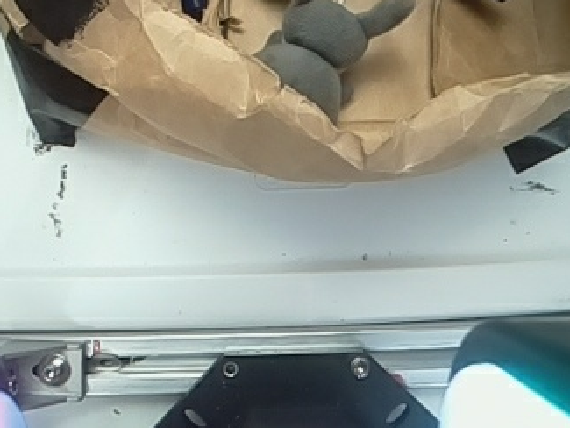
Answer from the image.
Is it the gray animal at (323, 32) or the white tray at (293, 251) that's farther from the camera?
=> The white tray
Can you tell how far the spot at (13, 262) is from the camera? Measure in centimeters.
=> Roughly 27.5 centimeters
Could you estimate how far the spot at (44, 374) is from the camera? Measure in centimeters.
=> Roughly 27.5 centimeters
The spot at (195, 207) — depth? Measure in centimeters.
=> Roughly 28.5 centimeters
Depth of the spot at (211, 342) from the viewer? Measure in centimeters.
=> Roughly 28.6 centimeters
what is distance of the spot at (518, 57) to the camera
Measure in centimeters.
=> Roughly 29.5 centimeters
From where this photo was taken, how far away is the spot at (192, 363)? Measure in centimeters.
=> Roughly 28.5 centimeters
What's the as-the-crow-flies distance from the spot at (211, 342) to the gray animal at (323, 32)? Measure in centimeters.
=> Roughly 15.6 centimeters
